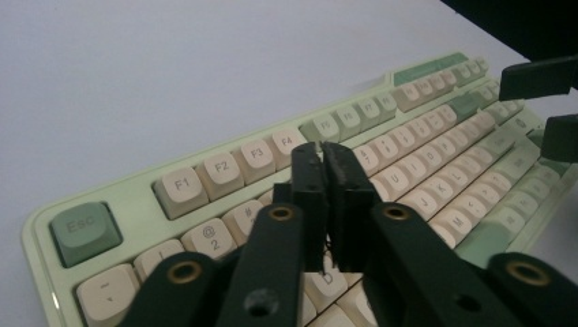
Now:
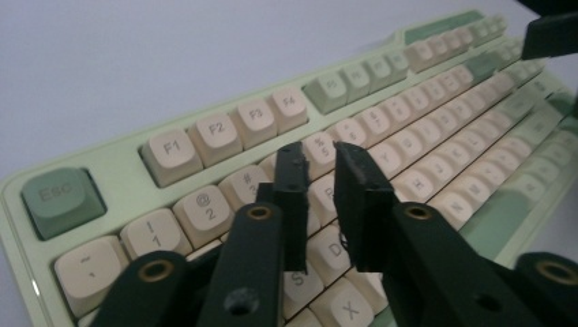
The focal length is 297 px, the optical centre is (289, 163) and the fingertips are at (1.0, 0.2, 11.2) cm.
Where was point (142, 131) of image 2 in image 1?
[154, 169]
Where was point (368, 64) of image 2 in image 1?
[359, 106]
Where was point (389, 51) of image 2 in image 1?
[378, 92]
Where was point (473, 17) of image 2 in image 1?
[457, 59]
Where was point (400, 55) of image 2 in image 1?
[388, 96]
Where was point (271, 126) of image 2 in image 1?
[271, 163]
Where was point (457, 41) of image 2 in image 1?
[442, 82]
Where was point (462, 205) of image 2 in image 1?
[446, 236]
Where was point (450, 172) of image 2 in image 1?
[435, 206]
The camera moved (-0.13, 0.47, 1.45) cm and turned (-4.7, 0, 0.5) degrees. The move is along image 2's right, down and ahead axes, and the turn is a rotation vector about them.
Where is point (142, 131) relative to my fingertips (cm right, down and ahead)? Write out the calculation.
In image 1: (154, 169)
Lens distortion: small
Without the rotation = (154, 169) rotated by (4.7, 0, -0.5) degrees = (154, 146)
Disparity in y = 146 - 131 = 15 px
Pixels from centre = 146 - 163 = -17 px
Depth = (focal length × move down - pixels from centre × move ahead) / disparity = (297 × 0.47 - (-17) × 1.45) / 15 = (139.59 - (-24.65)) / 15 = 164.24 / 15 = 10.9 cm
Right of the camera = (x - centre x) × depth / focal length = (142 - 289) × 10.9 / 297 = -5.4 cm
Down from the camera = (y - centre y) × depth / focal length = (131 - 163) × 10.9 / 297 = -1.2 cm
From the fingertips = (right, down, depth) - fingertips = (-5.4, -1.2, 10.9) - (1.0, 0.2, 11.2) = (-6.4, -1.4, -0.3) cm
If I closed now, would that point be between the fingertips? no
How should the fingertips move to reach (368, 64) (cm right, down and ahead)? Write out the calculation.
In image 1: (359, 106)
Lens distortion: small
Without the rotation = (359, 106) rotated by (4.7, 0, -0.5) degrees = (360, 80)
Disparity in y = 80 - 64 = 16 px
Pixels from centre = 80 - 163 = -83 px
Depth = (focal length × move down - pixels from centre × move ahead) / disparity = (297 × 0.47 - (-83) × 1.45) / 16 = (139.59 - (-120.35)) / 16 = 259.94 / 16 = 16.2 cm
Right of the camera = (x - centre x) × depth / focal length = (368 - 289) × 16.2 / 297 = 4.3 cm
Down from the camera = (y - centre y) × depth / focal length = (64 - 163) × 16.2 / 297 = -5.4 cm
From the fingertips = (right, down, depth) - fingertips = (4.3, -5.4, 16.2) - (1.0, 0.2, 11.2) = (3.3, -5.6, 5.0) cm
If I closed now, would that point be between the fingertips? no
